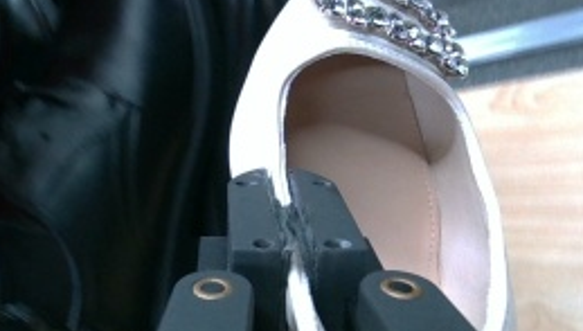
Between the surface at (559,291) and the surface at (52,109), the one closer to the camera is the surface at (52,109).
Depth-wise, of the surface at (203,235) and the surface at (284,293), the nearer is the surface at (284,293).
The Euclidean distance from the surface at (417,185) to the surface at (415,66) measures 1.6 in.
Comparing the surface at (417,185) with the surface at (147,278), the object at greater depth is the surface at (147,278).
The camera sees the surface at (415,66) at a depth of 6.5 in.
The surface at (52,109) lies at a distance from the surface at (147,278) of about 3.8 in.
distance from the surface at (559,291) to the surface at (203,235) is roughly 8.1 in
